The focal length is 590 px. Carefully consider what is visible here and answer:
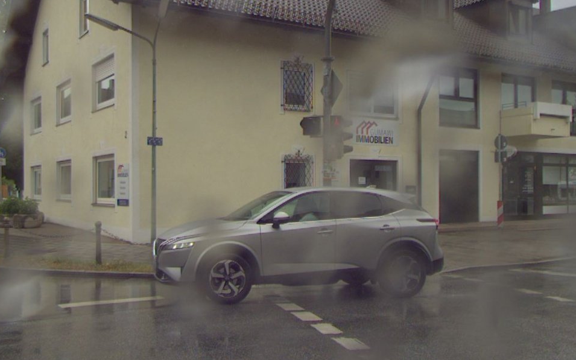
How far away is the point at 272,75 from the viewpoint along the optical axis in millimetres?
17845

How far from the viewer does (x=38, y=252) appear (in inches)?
472

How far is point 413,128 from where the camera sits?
21451 mm

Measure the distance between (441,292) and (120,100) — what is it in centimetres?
986

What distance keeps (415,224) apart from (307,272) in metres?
1.82

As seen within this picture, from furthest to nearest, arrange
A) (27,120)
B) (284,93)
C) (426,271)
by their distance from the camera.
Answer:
(27,120) > (284,93) > (426,271)

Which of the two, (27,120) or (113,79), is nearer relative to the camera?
(113,79)

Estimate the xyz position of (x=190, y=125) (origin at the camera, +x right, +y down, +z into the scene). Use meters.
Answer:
(-2.70, -1.46, 16.19)

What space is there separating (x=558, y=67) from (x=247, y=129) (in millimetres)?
13708

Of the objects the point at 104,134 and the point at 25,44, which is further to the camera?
the point at 25,44

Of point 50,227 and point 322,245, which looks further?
point 50,227

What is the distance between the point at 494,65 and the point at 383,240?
1738 cm

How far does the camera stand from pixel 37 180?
896 inches

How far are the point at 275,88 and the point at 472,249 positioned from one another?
278 inches

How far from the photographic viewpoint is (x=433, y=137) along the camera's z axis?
72.4 feet

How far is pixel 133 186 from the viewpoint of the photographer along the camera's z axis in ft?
49.8

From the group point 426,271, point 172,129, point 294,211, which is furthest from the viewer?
point 172,129

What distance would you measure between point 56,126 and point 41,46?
412 centimetres

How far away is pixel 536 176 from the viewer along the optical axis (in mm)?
25603

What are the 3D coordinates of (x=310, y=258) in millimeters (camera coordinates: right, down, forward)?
(302, 1061, 8472)

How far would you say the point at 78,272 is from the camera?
36.1 ft

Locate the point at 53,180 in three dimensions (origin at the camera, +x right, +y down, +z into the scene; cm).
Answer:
(-867, -1, 2111)

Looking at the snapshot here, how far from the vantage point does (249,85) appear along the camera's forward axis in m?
17.4
